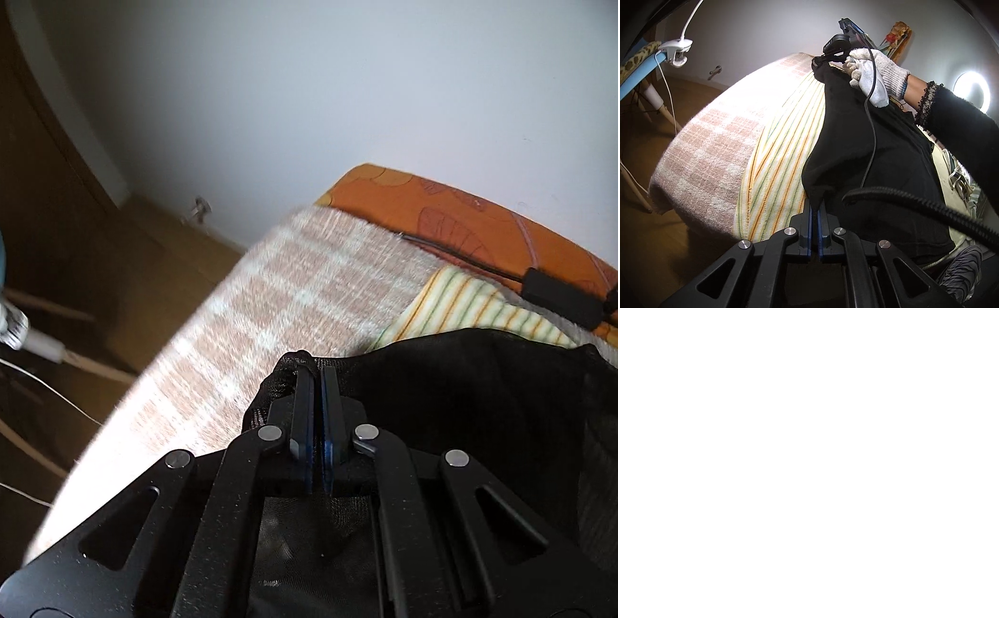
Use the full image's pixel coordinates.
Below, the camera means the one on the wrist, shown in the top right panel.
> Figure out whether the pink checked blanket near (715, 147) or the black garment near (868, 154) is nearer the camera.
the pink checked blanket
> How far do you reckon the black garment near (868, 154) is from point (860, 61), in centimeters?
around 21.2 cm
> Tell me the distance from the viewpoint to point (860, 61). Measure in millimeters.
around 245 mm
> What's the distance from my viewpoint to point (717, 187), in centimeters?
around 11.7 cm
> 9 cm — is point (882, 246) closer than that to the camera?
yep
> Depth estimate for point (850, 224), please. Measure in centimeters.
around 14.2 cm
